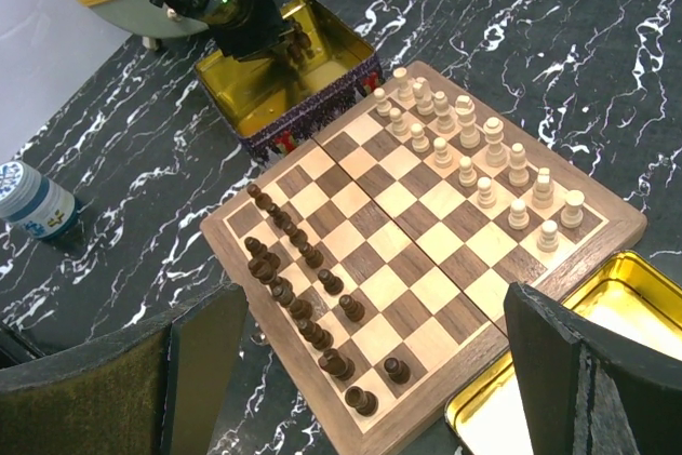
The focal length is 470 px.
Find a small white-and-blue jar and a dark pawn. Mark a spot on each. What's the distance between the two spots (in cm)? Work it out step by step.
Small white-and-blue jar: pixel (18, 195), depth ≈ 49.8 cm
Dark pawn: pixel (359, 398), depth ≈ 31.3 cm
Offset in the image plane ≈ 41.1 cm
Depth offset = 49.8 - 31.3 = 18.5 cm
Total distance = √(offset in the image plane² + depth offset²) = √(41.1² + 18.5²) = 45.1 cm
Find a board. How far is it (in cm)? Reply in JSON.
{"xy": [425, 254], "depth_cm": 38.5}
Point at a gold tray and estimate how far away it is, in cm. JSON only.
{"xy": [626, 297], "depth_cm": 34.4}
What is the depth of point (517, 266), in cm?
35.9
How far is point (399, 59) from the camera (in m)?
0.546
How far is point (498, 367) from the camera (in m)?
0.334
